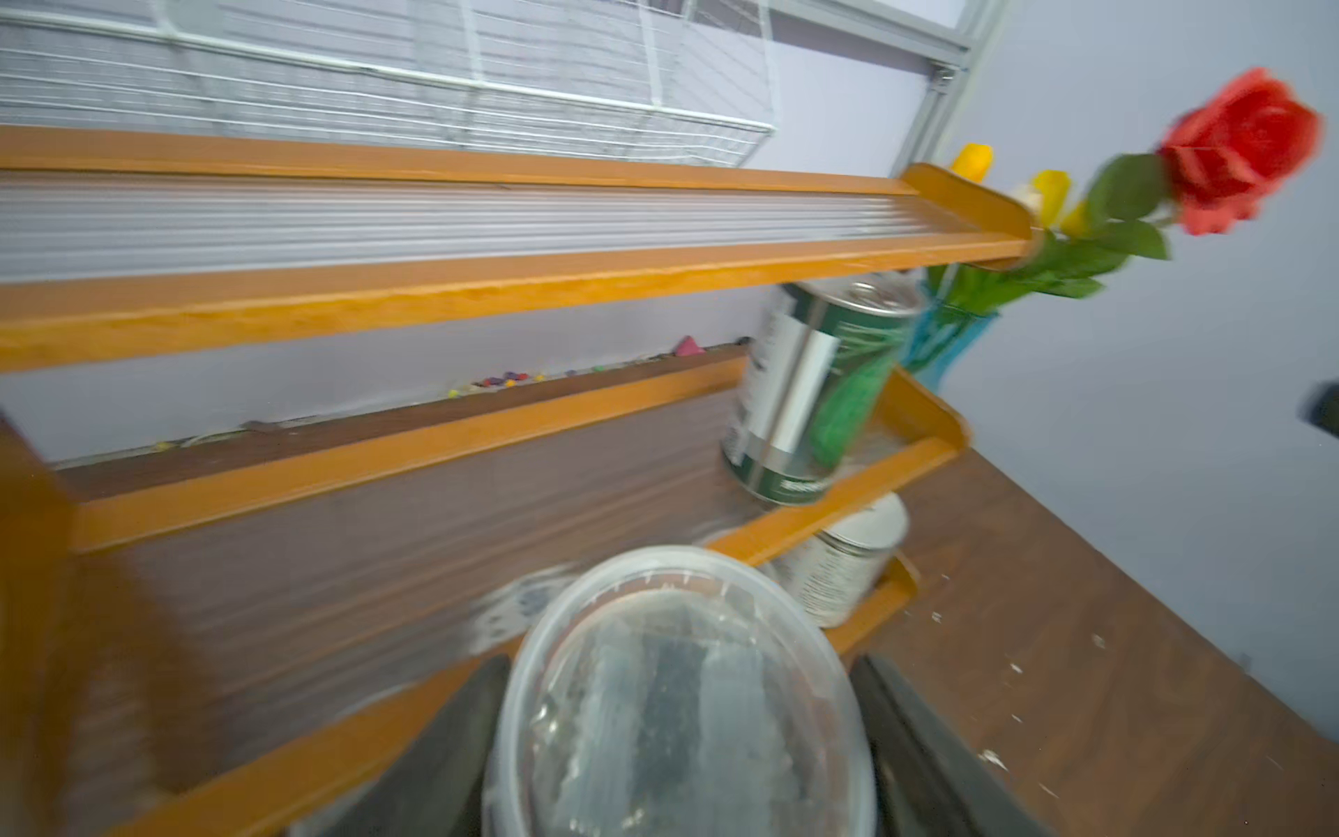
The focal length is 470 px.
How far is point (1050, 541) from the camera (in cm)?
54.4
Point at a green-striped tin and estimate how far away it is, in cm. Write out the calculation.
Position in the image: (825, 353)
Endpoints: (751, 348), (873, 406)
Apparent span = √((873 - 751)² + (406 - 348)²) = 135 px
Physical span ≈ 6.8 cm
Depth = focal length × physical span / apparent span = 470 × 6.8 / 135 = 23.7 cm
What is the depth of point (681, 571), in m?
0.100
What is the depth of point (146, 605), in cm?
17.6
